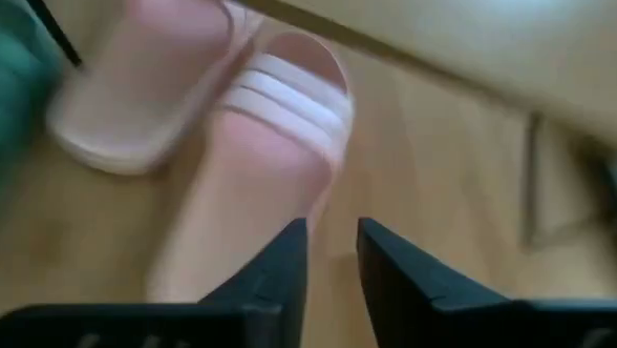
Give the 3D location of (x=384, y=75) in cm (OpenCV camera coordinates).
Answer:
(7.4, -9.7, 33.5)

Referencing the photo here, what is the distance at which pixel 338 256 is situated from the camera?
0.262 m

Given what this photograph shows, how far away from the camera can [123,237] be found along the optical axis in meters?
0.238

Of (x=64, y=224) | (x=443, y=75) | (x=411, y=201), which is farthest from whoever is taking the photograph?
(x=411, y=201)

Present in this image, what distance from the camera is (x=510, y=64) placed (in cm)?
17.3

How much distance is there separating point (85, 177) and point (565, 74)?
311mm

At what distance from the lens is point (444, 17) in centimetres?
17.8

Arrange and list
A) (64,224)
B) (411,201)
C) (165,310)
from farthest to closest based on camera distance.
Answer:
1. (411,201)
2. (64,224)
3. (165,310)

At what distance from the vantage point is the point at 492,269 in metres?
0.282

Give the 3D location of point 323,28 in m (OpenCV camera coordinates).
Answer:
(0.007, -0.071, 0.166)

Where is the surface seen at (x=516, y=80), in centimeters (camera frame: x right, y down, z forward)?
(10.4, -4.7, 17.0)

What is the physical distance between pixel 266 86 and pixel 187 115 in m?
0.064

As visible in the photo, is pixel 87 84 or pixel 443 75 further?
pixel 87 84

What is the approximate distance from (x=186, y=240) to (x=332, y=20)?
0.177m

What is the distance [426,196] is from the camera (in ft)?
0.969

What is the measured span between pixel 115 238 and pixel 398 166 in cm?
22.9

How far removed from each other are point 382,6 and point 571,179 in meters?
0.282

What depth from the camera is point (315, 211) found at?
268mm

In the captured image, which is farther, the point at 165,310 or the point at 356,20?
the point at 356,20

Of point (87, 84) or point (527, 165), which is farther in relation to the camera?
point (527, 165)

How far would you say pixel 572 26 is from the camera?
19.3 cm

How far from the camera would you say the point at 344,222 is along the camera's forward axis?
0.895ft

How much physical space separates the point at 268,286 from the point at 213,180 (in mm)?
210
